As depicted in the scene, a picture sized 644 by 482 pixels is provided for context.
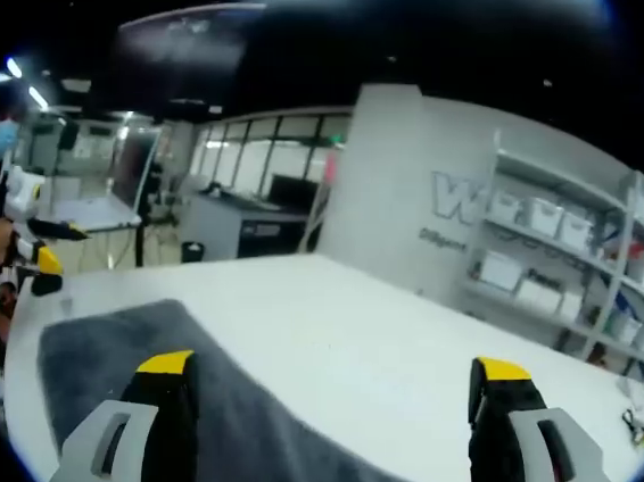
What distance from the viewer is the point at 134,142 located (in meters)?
0.447

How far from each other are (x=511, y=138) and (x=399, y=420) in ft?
9.221

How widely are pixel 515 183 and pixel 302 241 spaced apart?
2.498 metres

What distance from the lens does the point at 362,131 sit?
2.711 meters

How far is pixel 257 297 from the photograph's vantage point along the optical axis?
58.3 cm

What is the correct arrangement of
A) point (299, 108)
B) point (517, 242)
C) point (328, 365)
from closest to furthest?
point (328, 365)
point (517, 242)
point (299, 108)

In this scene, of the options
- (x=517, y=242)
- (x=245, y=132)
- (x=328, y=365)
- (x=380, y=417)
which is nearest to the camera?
(x=380, y=417)

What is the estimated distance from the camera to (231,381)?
0.939 ft

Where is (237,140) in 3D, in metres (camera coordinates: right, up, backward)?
(-2.036, 2.426, -5.212)

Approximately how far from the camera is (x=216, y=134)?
568.6cm

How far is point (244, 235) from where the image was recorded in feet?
7.277

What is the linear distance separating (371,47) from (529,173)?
2067 mm

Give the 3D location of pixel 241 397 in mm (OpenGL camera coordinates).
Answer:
(-110, -209, -263)

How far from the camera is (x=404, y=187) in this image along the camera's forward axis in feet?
8.329

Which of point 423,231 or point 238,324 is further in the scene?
point 423,231

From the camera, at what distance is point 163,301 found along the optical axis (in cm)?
41.8

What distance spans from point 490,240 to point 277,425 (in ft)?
8.254

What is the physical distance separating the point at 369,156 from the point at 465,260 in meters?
1.657

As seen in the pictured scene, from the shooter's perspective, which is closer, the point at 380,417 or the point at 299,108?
the point at 380,417

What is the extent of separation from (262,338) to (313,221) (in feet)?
8.028

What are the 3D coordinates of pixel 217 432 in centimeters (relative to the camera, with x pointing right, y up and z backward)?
(-12.3, -22.0, -19.5)

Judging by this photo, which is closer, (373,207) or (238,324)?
(238,324)

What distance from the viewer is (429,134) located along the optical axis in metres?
2.348
